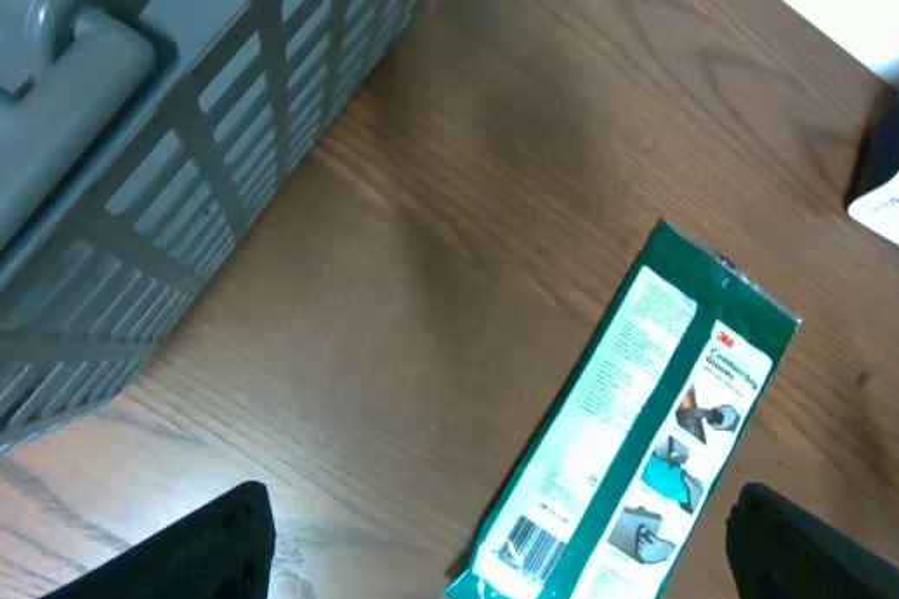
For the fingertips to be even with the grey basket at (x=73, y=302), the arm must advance 2.7 inches.
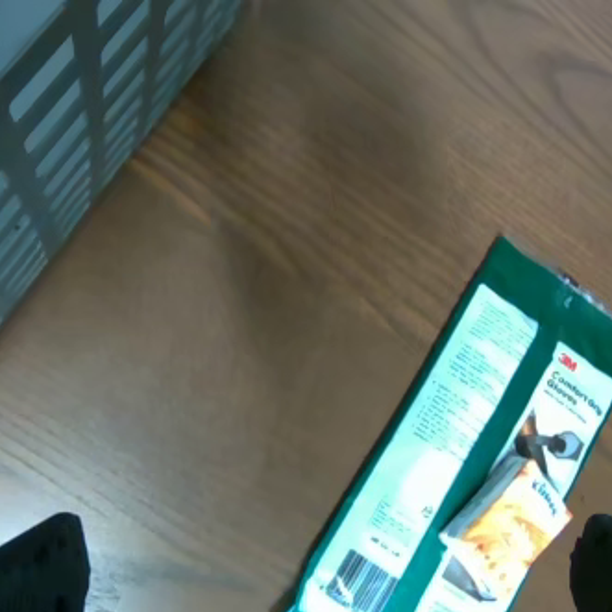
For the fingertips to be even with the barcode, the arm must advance 7.3 inches.
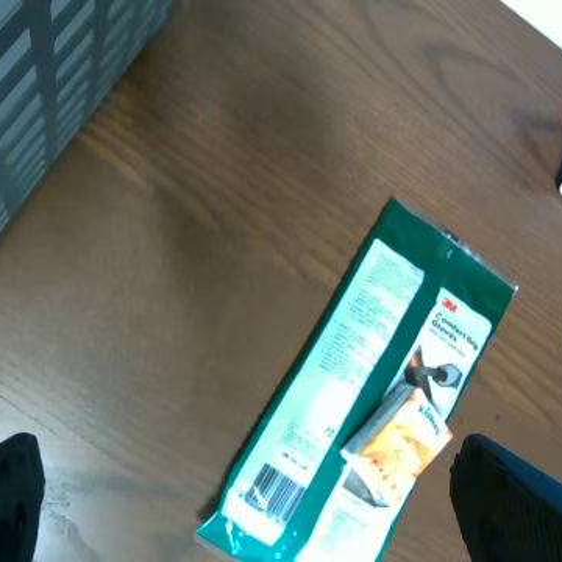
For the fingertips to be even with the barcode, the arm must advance 7.4 inches.
